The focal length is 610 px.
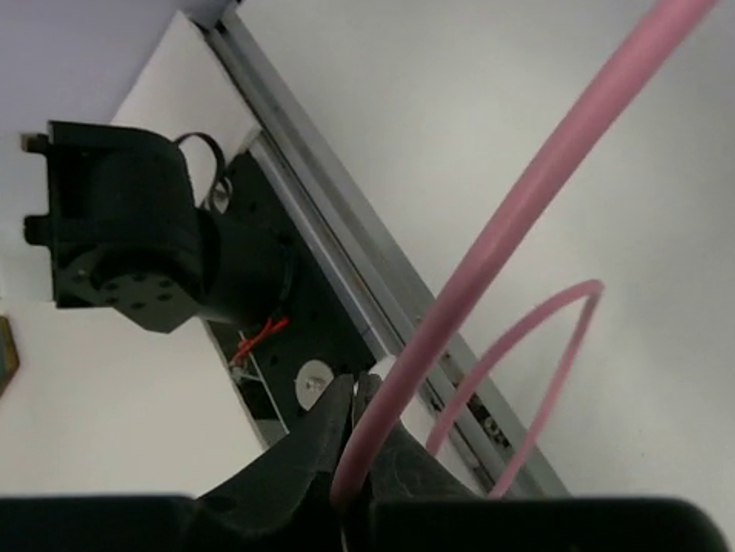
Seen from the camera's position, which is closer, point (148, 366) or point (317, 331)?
point (317, 331)

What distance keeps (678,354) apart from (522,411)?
70mm

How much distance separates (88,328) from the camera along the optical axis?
0.55m

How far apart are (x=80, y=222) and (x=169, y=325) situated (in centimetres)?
8.4

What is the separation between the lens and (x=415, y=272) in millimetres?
322

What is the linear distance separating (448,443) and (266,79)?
29.2cm

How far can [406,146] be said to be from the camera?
0.34 m

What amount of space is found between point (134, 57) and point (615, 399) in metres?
0.50

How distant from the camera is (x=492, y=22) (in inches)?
12.65

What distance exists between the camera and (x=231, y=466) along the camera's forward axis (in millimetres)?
395

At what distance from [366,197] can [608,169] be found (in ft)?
0.46

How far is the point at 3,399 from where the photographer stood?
645 mm

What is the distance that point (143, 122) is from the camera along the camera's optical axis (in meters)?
0.54

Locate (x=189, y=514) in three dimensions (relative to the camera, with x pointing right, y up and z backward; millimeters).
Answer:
(-10, -13, -33)

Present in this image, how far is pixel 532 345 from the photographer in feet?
0.89

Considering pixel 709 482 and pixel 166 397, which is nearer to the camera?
pixel 709 482

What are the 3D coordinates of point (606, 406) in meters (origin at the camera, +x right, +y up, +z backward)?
(0.098, -0.054, -0.244)

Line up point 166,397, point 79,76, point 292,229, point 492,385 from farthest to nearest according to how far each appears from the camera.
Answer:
point 79,76
point 166,397
point 292,229
point 492,385

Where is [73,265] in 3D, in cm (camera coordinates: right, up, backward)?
(-13.0, 0.4, -27.0)

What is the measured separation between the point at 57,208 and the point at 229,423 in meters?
0.19

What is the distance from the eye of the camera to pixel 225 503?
7.1 centimetres

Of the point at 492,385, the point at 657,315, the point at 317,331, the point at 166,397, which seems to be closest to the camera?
the point at 657,315
